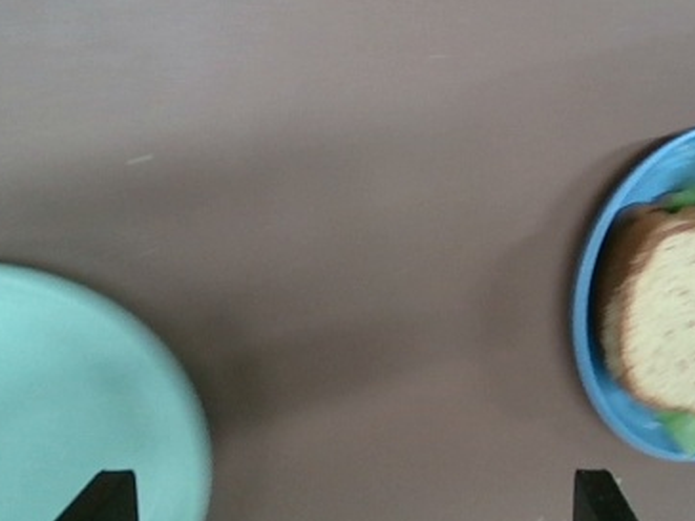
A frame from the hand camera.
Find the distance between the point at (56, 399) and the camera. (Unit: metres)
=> 0.339 m.
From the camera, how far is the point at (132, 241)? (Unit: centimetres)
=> 34.2 cm.
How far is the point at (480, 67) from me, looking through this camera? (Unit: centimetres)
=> 37.0 cm.
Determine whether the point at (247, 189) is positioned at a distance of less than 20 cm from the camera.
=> No.
